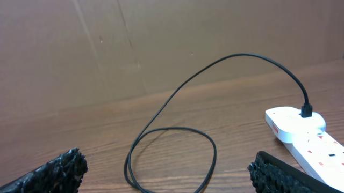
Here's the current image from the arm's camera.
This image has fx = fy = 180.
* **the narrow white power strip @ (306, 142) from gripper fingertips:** 27.9 cm
